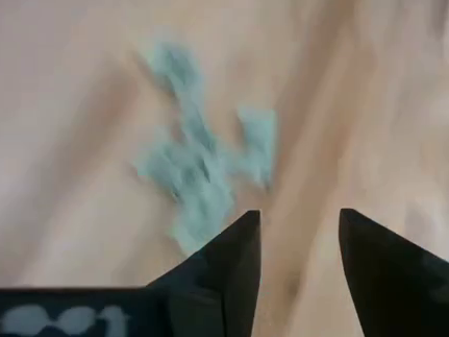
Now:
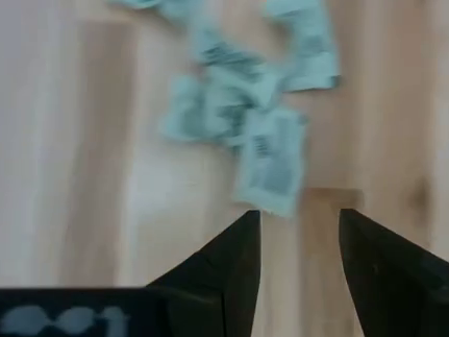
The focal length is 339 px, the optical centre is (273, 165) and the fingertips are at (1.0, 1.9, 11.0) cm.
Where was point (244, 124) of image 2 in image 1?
[195, 184]
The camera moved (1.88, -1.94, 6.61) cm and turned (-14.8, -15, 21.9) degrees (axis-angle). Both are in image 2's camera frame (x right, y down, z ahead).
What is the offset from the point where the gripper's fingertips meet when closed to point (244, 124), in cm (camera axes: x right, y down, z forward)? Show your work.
In image 1: (195, 184)
Lens distortion: small
Without the rotation = (195, 184) rotated by (14.8, 15, -21.9) degrees = (279, 109)
Shift in x = 279 - 244 = 35 px
Pixels from centre = 279 - 273 = 6 px
Depth = (focal length * move right - pixels from centre * move ahead) / shift = (339 * 1.88 - 6 * 6.61) / 35 = (637.32 - 39.66) / 35 = 597.66 / 35 = 17.1 cm
Right of the camera = (x - centre x) * depth / focal length = (244 - 273) * 17.1 / 339 = -1.5 cm
Down from the camera = (y - centre y) * depth / focal length = (124 - 165) * 17.1 / 339 = -2.1 cm
Offset = (right, down, depth) - fingertips = (-1.5, -2.1, 17.1) - (1.0, 1.9, 11.0) = (-2.5, -4.0, 6.1) cm
Is that point where the fingertips would close? no
